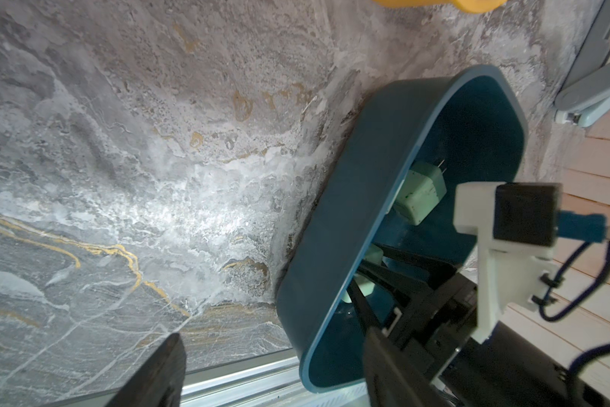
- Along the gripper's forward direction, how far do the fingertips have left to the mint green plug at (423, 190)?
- about 143 millimeters
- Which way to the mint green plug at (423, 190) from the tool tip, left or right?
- right
